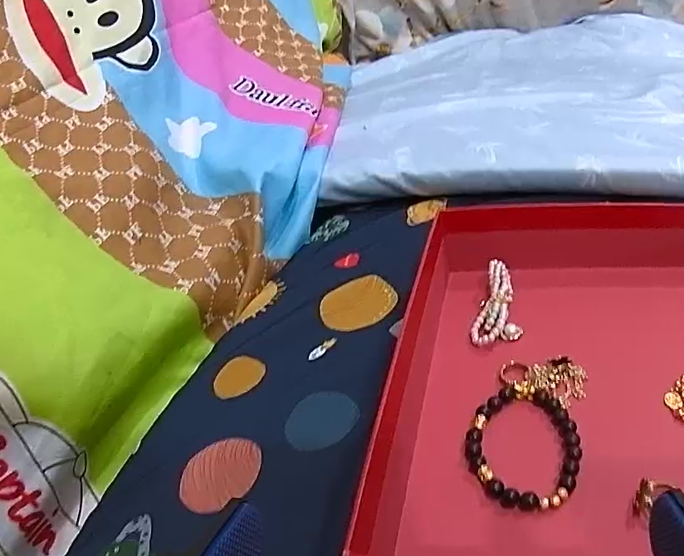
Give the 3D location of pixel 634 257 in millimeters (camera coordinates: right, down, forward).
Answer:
(192, -19, 300)

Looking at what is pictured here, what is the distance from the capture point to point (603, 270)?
0.309 meters

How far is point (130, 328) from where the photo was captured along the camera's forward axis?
309 millimetres

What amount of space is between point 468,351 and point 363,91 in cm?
61.7

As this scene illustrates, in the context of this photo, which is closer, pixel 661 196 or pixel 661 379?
pixel 661 379

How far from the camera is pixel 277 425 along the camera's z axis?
0.894ft

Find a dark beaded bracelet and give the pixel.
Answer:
[523,449]

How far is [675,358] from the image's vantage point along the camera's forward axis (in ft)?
0.762

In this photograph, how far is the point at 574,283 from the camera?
310 millimetres

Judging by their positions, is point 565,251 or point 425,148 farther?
point 425,148

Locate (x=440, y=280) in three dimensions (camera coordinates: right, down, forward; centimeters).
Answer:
(6.2, 0.2, 31.9)

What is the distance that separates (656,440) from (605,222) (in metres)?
0.152

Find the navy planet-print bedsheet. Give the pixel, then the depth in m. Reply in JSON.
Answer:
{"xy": [286, 461], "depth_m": 0.249}

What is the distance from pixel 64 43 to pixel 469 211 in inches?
15.91

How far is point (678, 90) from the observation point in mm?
590

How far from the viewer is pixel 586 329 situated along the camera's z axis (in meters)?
0.271

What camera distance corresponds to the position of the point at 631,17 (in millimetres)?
920

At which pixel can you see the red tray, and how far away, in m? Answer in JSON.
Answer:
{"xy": [419, 287], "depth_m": 0.269}

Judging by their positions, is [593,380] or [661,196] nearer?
[593,380]

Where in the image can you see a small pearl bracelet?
(494, 316)

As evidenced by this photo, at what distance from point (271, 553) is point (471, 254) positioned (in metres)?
0.229
